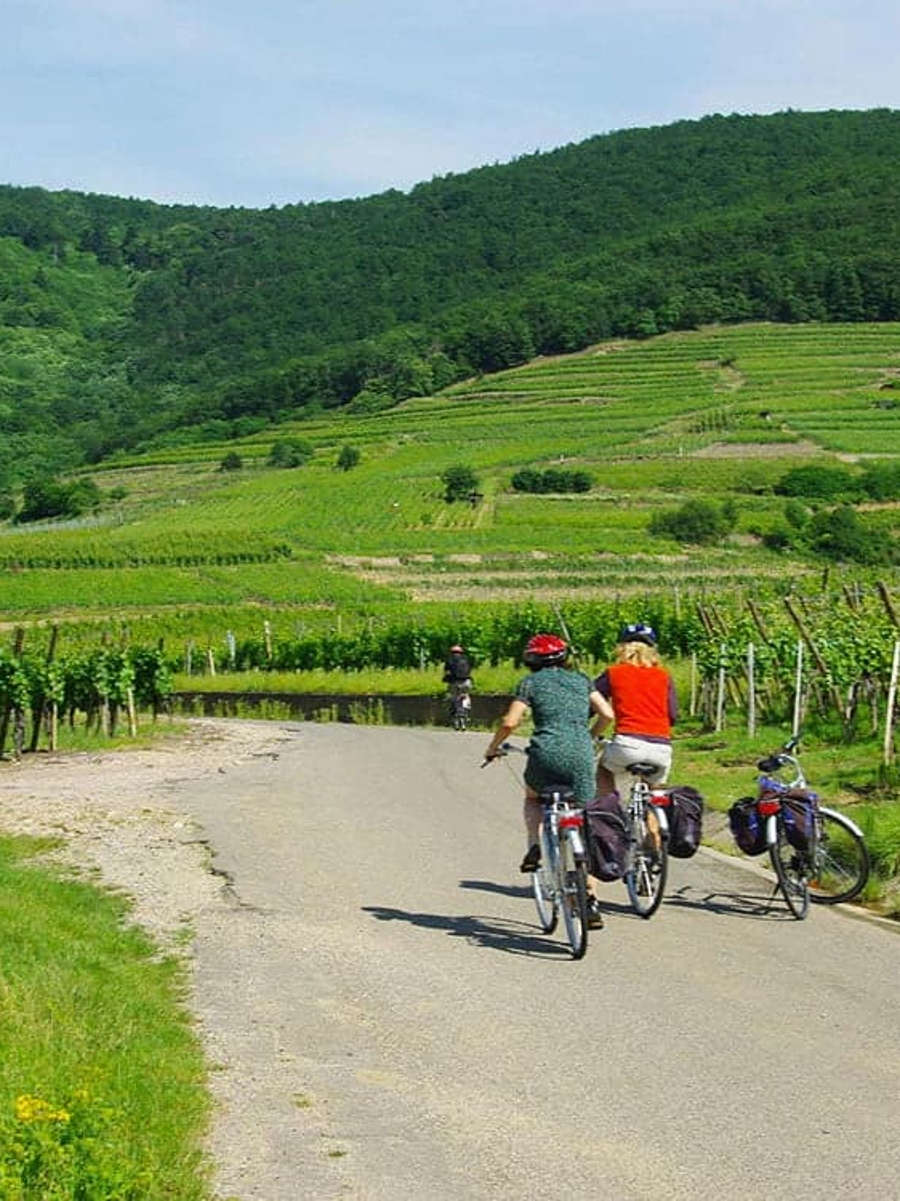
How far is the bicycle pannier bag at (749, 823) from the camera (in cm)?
1007.0
